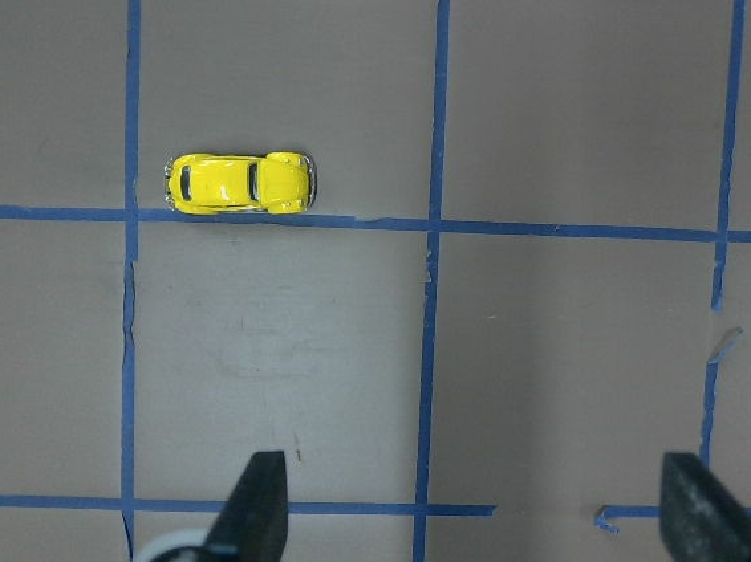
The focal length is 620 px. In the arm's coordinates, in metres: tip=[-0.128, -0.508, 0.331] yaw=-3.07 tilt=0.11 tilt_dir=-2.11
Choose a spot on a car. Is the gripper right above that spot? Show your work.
Car: at (203, 183)
Spot straight below the gripper: (415, 305)
Gap right in the picture ≈ -0.155 m
Gap up in the picture ≈ 0.100 m
Picture right, in the arm's axes = (cos(yaw), sin(yaw)) = (cos(-3.07), sin(-3.07)) = (-0.997, -0.072)
Picture up, in the arm's axes = (-sin(yaw), cos(yaw)) = (0.072, -0.997)
Move = gap right × picture right + gap up × picture up = -0.155 × (-0.997, -0.072) + 0.100 × (0.072, -0.997) = (0.162, -0.089) m
New position = tip + move = (-0.128, -0.508) + (0.162, -0.089) = (0.034, -0.597) m
Distance to move = √(0.162² + (-0.089)²) = 0.185 m
Lined up (within 0.02 m)? 0.185 ≥ 0.02, so no
